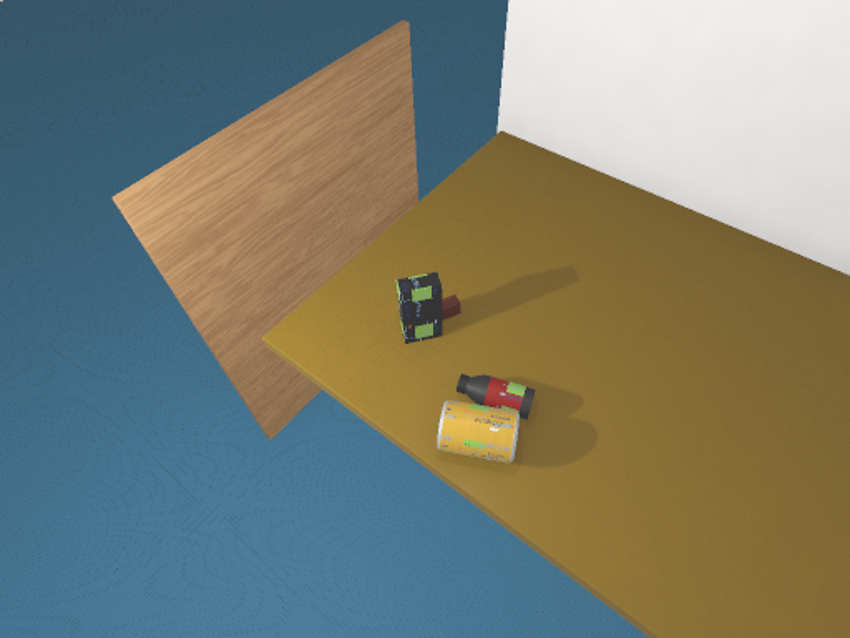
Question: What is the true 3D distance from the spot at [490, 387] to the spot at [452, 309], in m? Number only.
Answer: 0.181

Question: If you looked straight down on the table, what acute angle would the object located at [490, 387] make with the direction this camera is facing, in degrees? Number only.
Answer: 67

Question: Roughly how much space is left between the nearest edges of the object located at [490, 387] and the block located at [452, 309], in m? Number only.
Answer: 0.128

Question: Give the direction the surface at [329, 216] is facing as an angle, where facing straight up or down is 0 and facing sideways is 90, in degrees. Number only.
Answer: 90

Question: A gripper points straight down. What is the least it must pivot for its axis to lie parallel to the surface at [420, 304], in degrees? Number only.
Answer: 0

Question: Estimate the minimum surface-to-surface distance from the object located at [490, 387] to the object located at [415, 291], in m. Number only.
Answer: 0.097

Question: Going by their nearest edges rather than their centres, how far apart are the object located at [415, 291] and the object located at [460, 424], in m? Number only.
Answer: 0.145

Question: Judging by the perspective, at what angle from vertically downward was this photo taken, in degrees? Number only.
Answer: 36

